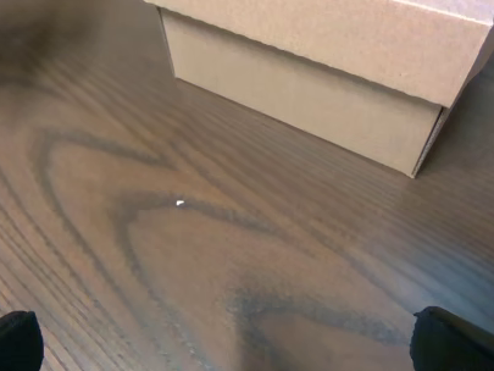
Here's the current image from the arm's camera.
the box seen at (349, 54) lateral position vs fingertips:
Right 61 mm
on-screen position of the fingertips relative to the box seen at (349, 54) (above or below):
Below
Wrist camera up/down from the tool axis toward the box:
Up
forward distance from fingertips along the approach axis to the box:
130 mm
